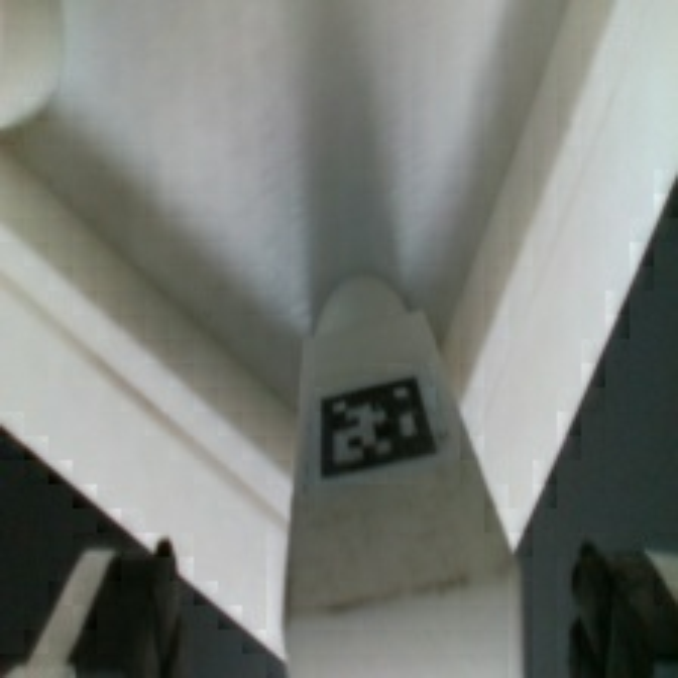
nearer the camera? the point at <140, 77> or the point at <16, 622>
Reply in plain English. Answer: I'd say the point at <140, 77>.
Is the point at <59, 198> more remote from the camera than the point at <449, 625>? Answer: yes
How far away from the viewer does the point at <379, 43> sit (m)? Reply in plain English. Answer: Estimated at 0.138 m.
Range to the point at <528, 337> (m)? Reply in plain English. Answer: Depth: 0.125 m.
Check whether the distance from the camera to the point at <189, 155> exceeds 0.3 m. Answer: no
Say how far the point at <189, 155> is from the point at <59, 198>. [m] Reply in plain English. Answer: Somewhere around 0.040 m.
